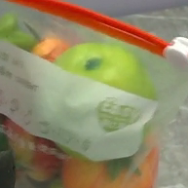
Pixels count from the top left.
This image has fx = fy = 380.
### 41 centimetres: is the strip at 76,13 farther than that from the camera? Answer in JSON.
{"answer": false}

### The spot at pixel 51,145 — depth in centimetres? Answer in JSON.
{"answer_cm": 26.2}

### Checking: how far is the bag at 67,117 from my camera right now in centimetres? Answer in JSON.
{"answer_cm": 23.7}

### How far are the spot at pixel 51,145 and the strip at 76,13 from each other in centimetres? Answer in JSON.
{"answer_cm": 9.3}

